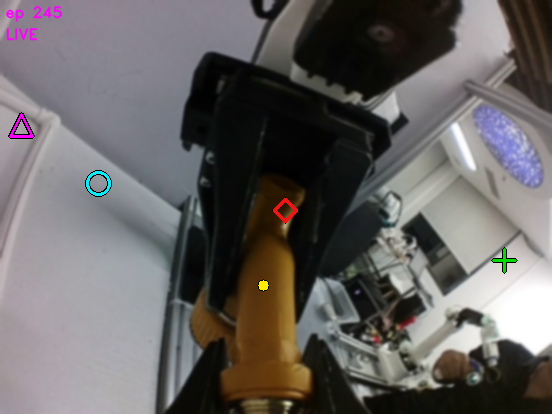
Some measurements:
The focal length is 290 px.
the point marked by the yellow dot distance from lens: 9.6 centimeters.
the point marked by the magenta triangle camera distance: 40.5 centimeters.
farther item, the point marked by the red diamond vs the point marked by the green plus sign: The point marked by the green plus sign.
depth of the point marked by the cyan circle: 50.3 centimeters.
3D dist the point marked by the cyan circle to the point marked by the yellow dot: 52.5 centimeters.
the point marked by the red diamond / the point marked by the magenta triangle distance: 57.1 centimeters.
